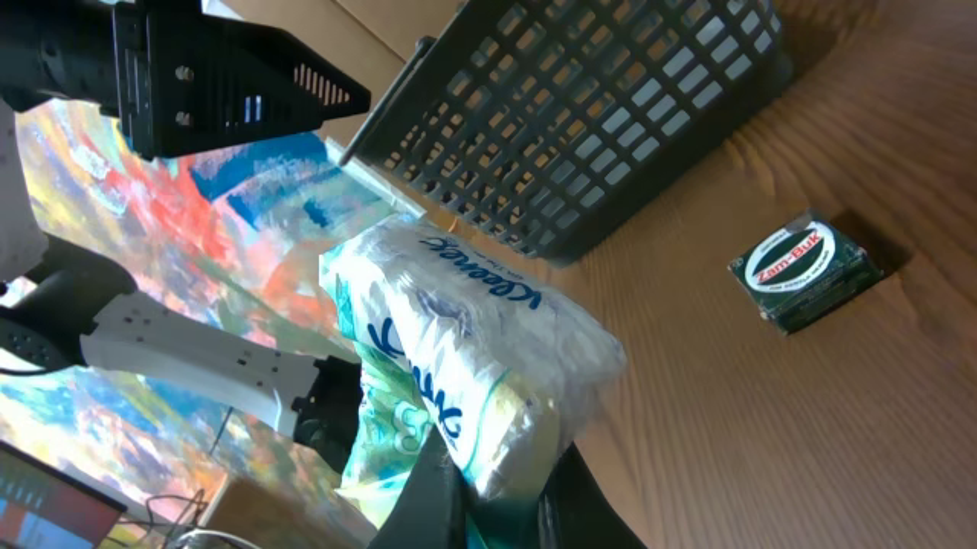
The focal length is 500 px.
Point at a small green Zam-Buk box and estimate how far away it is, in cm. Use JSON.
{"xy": [805, 272], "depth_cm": 29.2}
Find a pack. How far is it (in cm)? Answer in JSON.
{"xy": [460, 351], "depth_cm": 6.7}
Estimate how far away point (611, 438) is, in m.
0.37
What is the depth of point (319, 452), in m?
0.46
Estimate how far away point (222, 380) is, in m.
0.45
